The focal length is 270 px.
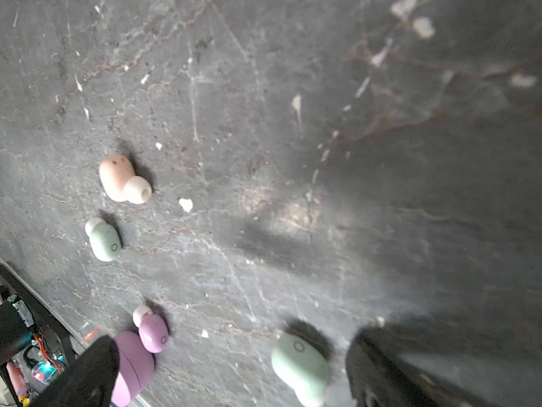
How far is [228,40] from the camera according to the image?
83 millimetres

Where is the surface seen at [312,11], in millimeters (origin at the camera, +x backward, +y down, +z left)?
(-71, -47, -10)

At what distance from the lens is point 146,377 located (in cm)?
18.2

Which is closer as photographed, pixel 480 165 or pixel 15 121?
pixel 480 165

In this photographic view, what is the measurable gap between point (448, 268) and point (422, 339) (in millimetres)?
25

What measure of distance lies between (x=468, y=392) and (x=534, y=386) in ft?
0.050

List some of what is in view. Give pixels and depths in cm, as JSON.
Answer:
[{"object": "desk", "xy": [283, 78], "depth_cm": 8.0}]

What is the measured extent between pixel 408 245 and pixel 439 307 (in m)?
0.019

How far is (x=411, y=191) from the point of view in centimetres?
7.6

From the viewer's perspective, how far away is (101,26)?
0.347 ft

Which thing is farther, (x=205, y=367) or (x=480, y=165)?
(x=205, y=367)

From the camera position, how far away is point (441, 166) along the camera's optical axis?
0.072m

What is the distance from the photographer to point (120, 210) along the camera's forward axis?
0.481ft

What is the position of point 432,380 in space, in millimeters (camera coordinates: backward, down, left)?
(-93, 51, -49)

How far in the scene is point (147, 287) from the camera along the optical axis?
0.528 feet

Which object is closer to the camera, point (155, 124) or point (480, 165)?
point (480, 165)

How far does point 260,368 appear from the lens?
133 millimetres

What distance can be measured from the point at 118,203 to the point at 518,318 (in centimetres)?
16.6
